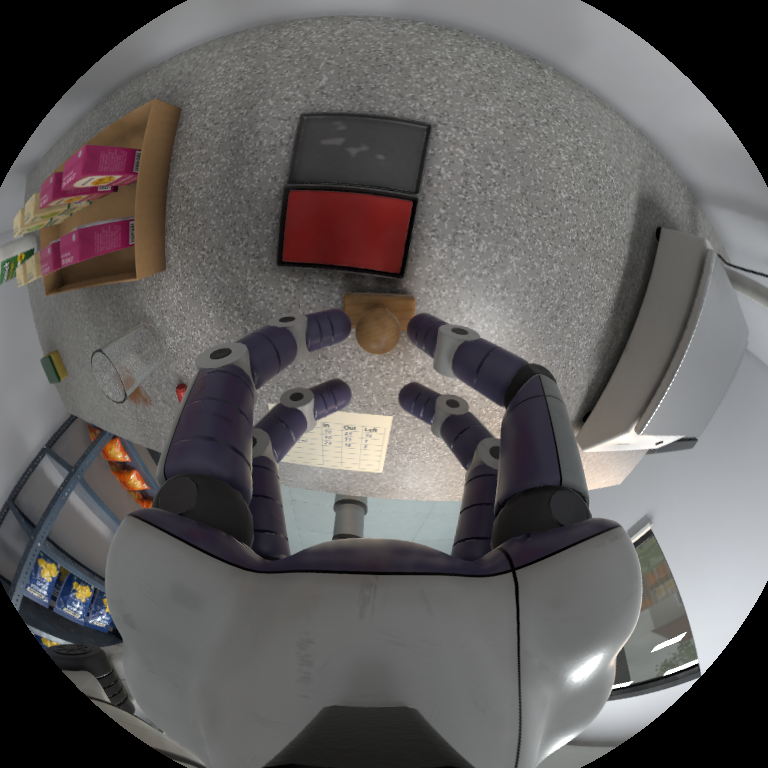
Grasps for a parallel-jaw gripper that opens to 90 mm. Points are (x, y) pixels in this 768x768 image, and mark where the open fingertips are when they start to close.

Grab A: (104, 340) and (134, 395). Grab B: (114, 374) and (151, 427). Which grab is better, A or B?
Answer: A

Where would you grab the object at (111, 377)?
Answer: [[107, 331], [142, 395]]

